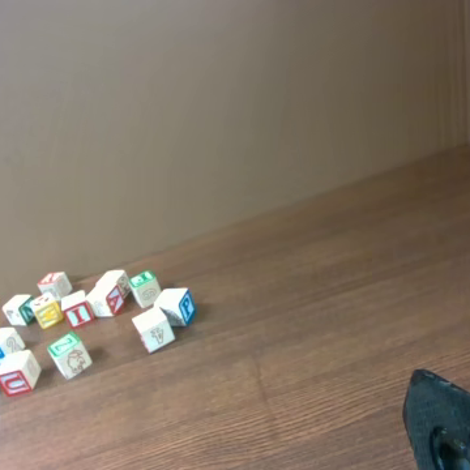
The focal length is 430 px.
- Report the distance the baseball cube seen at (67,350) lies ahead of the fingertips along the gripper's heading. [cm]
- Roughly 26.9 cm ahead of the tips.
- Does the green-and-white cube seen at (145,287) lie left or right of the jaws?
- Left, as far as I can tell.
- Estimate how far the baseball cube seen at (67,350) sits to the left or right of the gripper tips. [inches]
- For the baseball cube seen at (67,350): 5.4 in left.
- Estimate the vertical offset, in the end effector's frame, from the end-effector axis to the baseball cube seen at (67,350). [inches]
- In the gripper frame, the vertical correction needed to align with the baseball cube seen at (67,350) is 8.5 in down.
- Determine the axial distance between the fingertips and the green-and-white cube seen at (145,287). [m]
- Roughly 0.360 m ahead of the tips.
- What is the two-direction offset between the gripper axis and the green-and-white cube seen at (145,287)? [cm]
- The in-plane displacement from the gripper axis to the green-and-white cube seen at (145,287) amounts to 6.8 cm left and 19.6 cm down.
